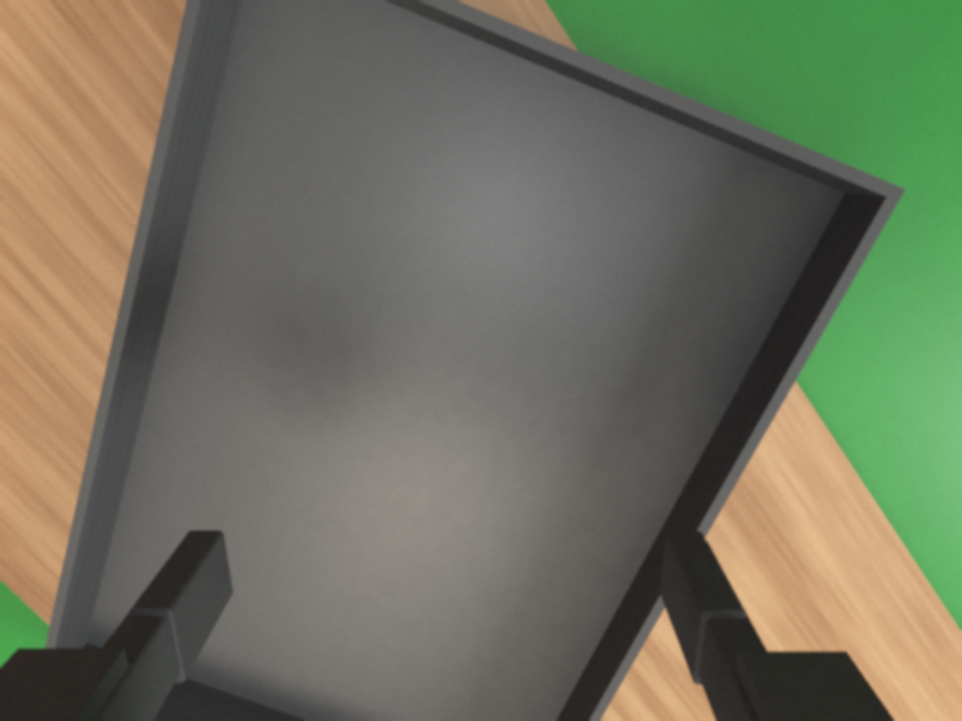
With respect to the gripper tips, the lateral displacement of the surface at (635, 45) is 5 cm to the right.
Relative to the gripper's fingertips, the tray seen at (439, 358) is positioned 0 cm to the left, 3 cm up and 5 cm forward.
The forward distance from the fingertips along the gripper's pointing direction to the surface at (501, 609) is 5 cm.
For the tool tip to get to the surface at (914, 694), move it 16 cm to the right, 8 cm down and 4 cm forward.
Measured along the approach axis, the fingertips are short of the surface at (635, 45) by 6 cm.
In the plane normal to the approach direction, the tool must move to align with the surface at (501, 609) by 2 cm to the right and 5 cm down.
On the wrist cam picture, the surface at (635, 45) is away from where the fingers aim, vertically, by 12 cm up.
